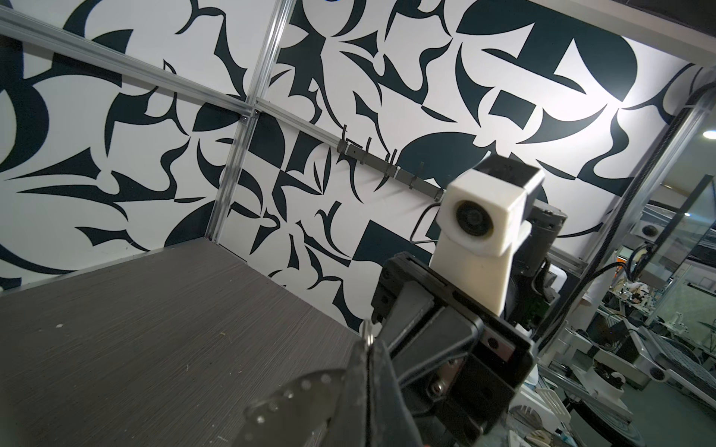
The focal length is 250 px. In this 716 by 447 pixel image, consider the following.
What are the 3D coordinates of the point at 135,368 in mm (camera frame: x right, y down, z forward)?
(-383, 240, 414)

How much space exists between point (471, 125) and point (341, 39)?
1.413ft

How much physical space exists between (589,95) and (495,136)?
0.716 feet

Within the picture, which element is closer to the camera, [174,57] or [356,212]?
[174,57]

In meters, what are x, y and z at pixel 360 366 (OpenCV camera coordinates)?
(-0.002, 0.044, 0.077)

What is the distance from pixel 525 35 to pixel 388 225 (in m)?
0.561

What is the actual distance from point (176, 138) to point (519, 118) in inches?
34.06

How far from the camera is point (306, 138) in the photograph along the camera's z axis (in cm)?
77.0

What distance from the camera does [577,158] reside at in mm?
618

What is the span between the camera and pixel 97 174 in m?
0.507

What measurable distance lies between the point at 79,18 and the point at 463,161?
2.571ft

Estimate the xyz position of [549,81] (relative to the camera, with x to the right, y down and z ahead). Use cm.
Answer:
(44.5, -30.3, 61.2)

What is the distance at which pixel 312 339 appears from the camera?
0.638 m

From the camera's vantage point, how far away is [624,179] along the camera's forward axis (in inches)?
23.71

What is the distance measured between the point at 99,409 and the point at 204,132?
0.580m

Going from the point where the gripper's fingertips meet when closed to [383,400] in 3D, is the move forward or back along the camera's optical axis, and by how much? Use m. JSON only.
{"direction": "back", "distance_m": 0.029}

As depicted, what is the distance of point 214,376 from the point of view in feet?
1.503

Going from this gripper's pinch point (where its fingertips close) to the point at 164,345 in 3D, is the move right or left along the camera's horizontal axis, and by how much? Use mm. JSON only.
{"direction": "left", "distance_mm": 377}

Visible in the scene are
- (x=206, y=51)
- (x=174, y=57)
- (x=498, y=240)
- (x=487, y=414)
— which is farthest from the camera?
(x=206, y=51)

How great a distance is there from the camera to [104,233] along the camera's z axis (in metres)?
0.564

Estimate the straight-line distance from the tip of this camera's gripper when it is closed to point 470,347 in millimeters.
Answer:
71

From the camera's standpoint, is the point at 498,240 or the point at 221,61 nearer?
the point at 498,240

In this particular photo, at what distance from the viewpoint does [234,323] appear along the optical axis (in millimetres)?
576

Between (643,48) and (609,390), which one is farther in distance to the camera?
(609,390)

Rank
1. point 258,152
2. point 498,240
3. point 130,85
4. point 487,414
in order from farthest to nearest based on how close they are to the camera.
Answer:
1. point 258,152
2. point 130,85
3. point 487,414
4. point 498,240

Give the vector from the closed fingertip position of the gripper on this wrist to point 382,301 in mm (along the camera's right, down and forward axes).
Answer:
(13, 12, 96)

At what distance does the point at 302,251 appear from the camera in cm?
81.9
